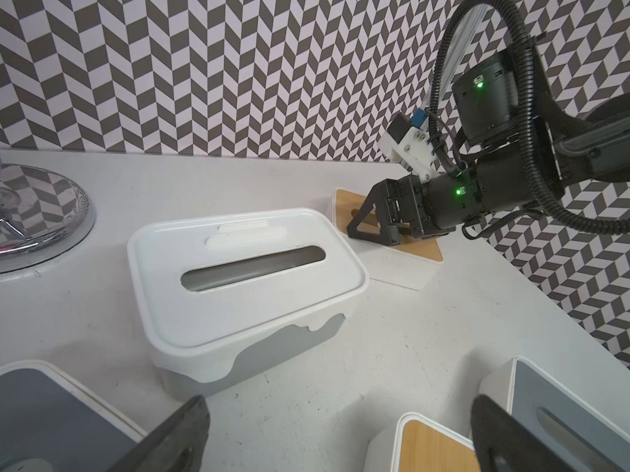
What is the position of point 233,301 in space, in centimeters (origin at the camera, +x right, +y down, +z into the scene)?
(-6.5, 5.1, 21.4)

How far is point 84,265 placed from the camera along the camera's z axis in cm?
28.4

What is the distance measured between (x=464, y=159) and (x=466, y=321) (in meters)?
0.251

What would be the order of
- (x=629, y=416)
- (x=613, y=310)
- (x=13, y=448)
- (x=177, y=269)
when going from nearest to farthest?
(x=13, y=448) < (x=177, y=269) < (x=629, y=416) < (x=613, y=310)

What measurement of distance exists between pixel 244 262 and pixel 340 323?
0.124m

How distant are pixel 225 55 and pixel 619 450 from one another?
68.7 centimetres

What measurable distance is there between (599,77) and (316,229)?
2.040ft

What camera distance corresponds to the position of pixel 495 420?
7.3 cm

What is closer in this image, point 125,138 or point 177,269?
point 177,269

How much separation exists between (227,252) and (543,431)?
33.6cm

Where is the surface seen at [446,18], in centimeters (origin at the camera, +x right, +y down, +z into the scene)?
(30.7, -47.2, 62.9)

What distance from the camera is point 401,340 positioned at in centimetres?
33.4

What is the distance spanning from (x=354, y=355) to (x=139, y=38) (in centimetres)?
49.2

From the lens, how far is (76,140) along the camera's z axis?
425mm

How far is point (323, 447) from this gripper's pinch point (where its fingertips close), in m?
0.179

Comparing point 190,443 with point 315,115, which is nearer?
point 190,443

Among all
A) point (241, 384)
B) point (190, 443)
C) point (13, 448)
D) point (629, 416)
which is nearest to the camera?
point (190, 443)

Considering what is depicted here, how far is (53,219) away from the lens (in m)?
0.291

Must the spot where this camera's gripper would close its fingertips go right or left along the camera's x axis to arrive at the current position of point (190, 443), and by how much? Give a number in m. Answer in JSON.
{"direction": "left", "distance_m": 0.042}

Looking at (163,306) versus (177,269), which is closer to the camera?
(163,306)

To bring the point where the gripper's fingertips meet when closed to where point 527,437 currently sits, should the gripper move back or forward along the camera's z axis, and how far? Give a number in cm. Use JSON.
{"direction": "back", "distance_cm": 2.7}

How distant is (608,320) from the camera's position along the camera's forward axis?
1.632 feet

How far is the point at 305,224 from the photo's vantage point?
12.06 inches

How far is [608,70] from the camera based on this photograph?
1.572 ft

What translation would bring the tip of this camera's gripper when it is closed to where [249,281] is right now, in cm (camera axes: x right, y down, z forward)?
(-6.0, -1.7, 14.0)

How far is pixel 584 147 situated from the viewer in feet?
0.608

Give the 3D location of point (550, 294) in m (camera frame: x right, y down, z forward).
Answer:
(0.534, 0.125, 0.575)
